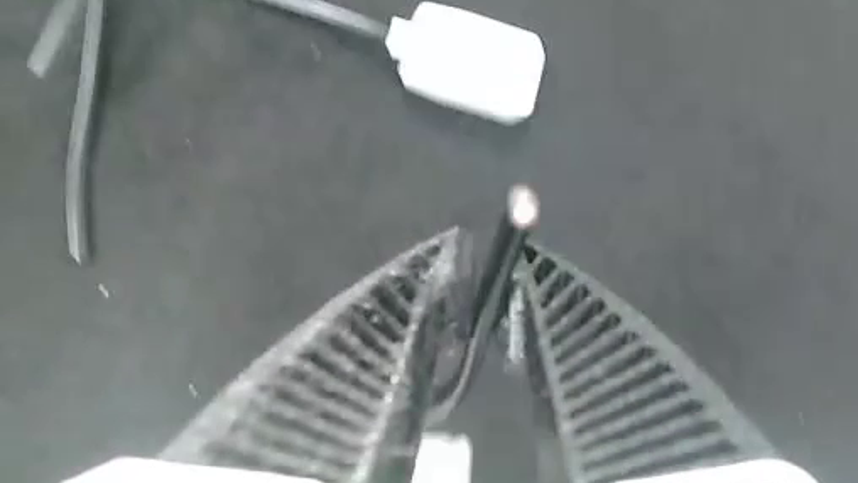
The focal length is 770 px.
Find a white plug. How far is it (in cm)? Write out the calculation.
Location: (475, 65)
Edges: (386, 35), (539, 84)
Span in the image = sqrt((539 - 386)**2 + (84 - 35)**2) = 161 px
Physical span ~ 6.3 cm
Depth = focal length * physical span / span in the image = 770 * 6.3 / 161 = 30.1 cm
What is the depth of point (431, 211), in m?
0.283
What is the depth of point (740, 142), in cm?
34.2
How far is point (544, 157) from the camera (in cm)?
30.4
